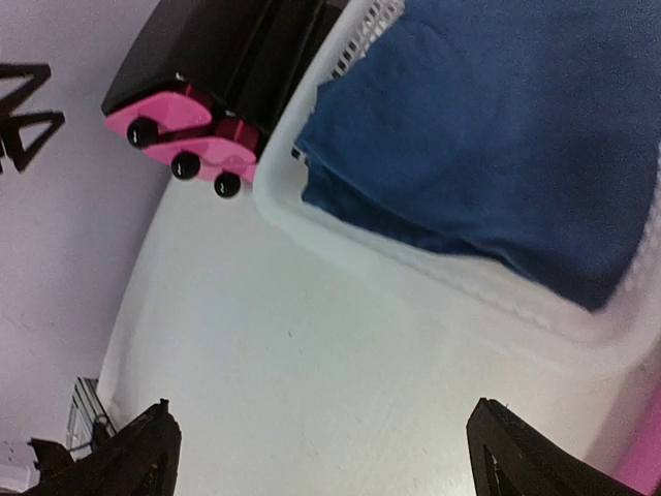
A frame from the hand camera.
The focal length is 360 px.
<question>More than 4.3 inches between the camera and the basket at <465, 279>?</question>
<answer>yes</answer>
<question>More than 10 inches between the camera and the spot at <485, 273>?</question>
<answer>no</answer>
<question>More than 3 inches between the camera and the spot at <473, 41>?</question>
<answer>yes</answer>
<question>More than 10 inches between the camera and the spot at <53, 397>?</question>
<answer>yes</answer>
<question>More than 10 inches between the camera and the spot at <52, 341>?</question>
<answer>yes</answer>
